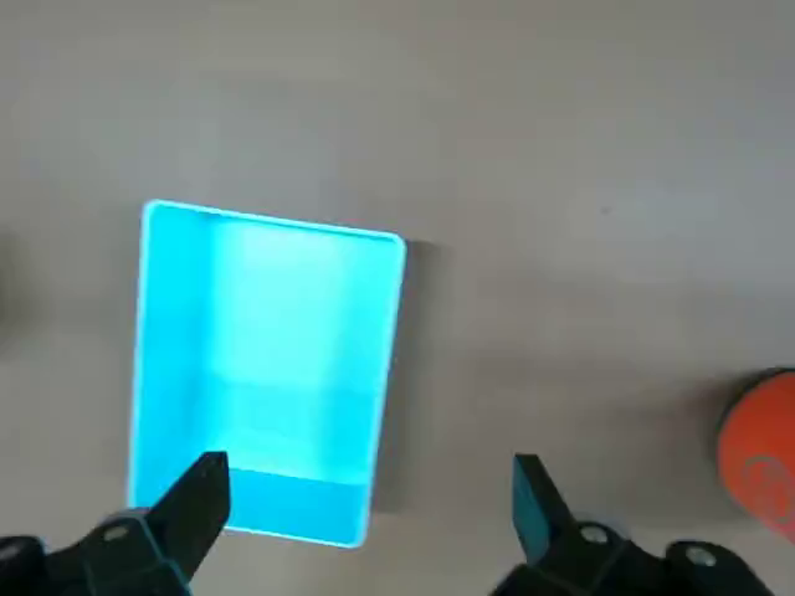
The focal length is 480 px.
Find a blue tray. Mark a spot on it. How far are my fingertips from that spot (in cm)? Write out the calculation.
Where the fingertips would meet: at (374, 461), depth ≈ 15.6 cm
Blue tray: at (263, 348), depth ≈ 56.4 cm
Ahead = object depth - fingertip depth = 56.4 - 15.6 = 40.8 cm
Right of the fingertips ≈ -15.1 cm
Down from the fingertips ≈ 0.0 cm
Total distance = √(ahead² + right² + down²) = √(40.8² + (-15.1)² + 0.0²) = 43.5 cm
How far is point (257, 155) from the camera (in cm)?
53.0
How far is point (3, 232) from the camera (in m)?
0.553
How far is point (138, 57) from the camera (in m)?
0.518
